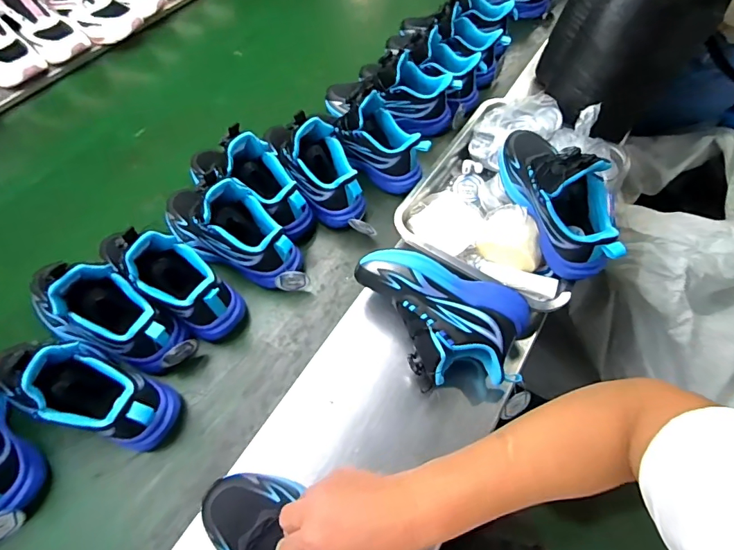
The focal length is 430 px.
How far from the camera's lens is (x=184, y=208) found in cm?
66.7

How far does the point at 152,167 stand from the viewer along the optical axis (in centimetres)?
80.6

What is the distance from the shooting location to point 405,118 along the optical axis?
30.65 inches

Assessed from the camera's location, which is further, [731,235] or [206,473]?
[731,235]

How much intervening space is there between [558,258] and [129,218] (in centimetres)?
70.5

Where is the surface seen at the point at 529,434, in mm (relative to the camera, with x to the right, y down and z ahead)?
(124, 120, 329)

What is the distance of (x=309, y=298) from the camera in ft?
2.19

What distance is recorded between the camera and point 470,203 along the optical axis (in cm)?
65.3

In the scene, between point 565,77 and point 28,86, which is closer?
point 565,77

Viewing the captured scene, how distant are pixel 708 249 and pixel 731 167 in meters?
0.41

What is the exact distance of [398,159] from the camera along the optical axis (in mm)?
682

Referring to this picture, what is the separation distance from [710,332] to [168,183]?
112.4cm

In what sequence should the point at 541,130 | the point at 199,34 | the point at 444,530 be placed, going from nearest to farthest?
1. the point at 444,530
2. the point at 541,130
3. the point at 199,34

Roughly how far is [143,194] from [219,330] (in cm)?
35.8

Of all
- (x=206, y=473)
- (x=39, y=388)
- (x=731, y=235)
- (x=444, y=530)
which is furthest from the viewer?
(x=731, y=235)

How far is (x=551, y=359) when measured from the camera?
3.521ft

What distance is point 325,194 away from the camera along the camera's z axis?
2.146 feet

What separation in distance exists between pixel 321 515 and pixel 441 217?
443mm

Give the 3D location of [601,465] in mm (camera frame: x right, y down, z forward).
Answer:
(166, 134, 307)

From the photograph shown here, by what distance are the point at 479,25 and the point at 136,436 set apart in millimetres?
943

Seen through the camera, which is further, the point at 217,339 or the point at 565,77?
the point at 565,77

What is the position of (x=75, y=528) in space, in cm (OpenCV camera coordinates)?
(-32.7, 28.4, 51.9)

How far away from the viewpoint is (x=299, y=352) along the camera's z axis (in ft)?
1.97
